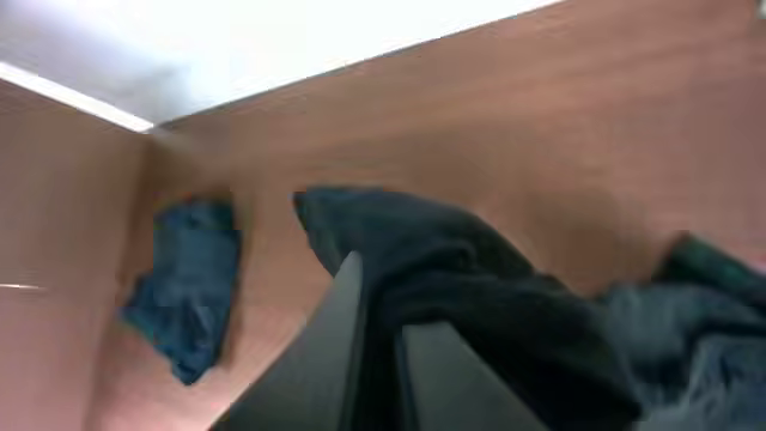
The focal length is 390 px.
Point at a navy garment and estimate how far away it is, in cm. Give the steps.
Pixel: (176, 309)
Edges: (165, 354), (205, 202)
Span in the image = √((205 - 165)² + (354 - 202)²) = 157 px
Actual span ≈ 29.1 cm
Depth = focal length × actual span / span in the image = 390 × 29.1 / 157 = 72.3 cm
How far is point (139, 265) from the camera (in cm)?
92.2
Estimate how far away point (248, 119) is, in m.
0.830
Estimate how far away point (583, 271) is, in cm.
40.6
